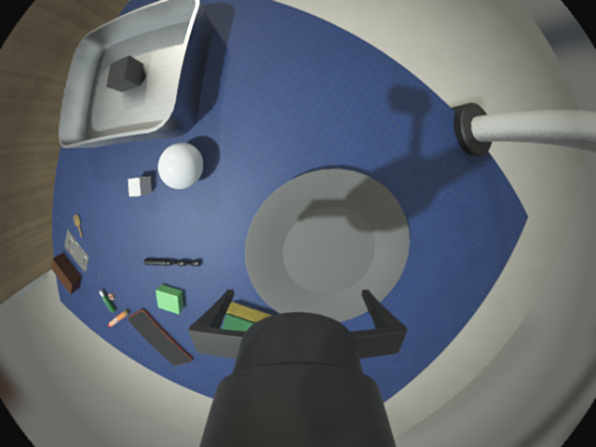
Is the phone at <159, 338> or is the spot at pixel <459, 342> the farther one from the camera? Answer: The spot at pixel <459, 342>
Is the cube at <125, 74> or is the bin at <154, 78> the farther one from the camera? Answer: The bin
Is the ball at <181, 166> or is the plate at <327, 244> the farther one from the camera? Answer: The plate
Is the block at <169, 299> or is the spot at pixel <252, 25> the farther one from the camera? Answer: The block at <169, 299>
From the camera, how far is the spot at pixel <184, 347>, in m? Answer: 0.34 meters
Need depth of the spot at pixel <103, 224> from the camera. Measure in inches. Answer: 11 inches
